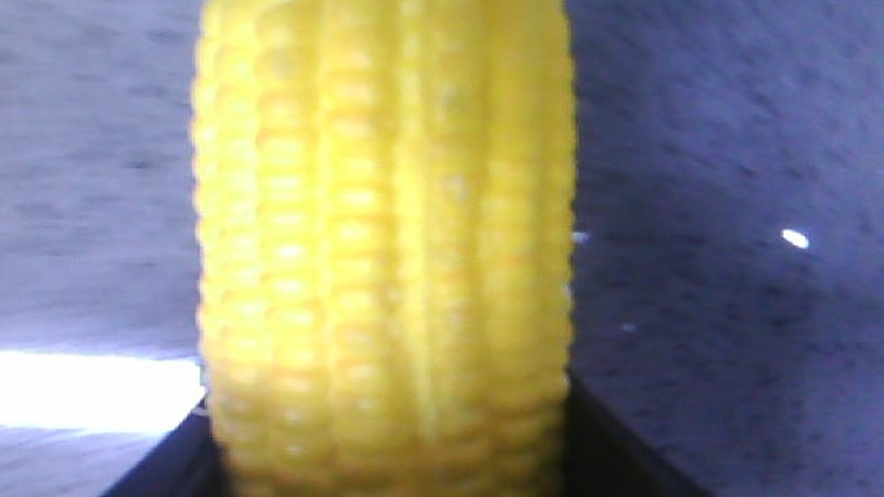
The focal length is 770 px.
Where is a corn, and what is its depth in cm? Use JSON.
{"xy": [386, 129], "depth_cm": 8.9}
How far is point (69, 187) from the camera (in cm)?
17.3
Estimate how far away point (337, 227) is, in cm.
8.9
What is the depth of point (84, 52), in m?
0.17
